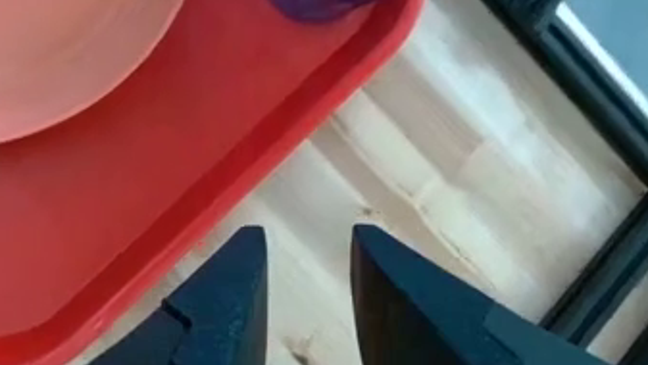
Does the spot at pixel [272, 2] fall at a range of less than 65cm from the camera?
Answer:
yes
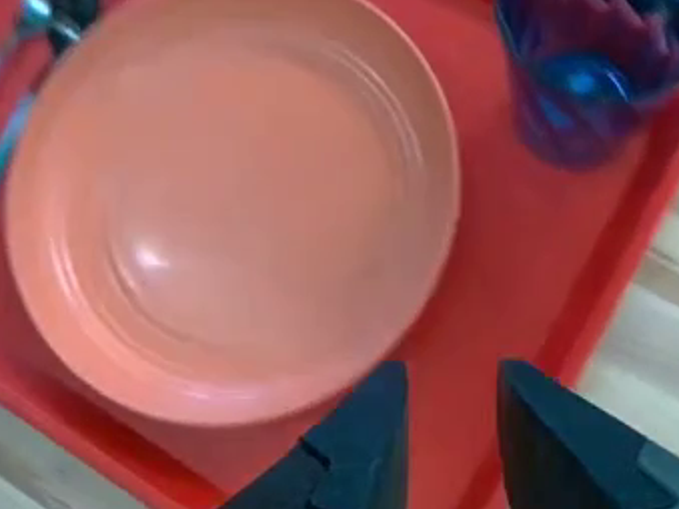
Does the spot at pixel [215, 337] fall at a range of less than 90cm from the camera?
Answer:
yes
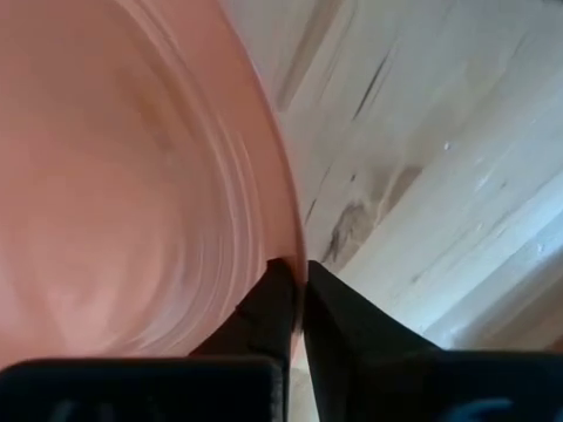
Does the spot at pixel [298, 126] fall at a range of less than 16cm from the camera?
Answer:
yes
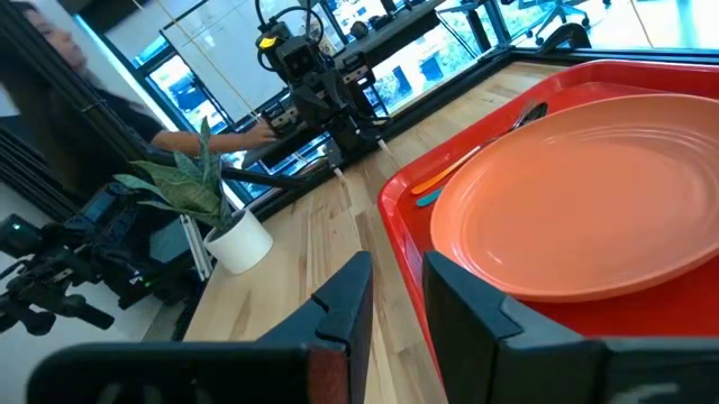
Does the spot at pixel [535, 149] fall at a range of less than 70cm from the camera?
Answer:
yes
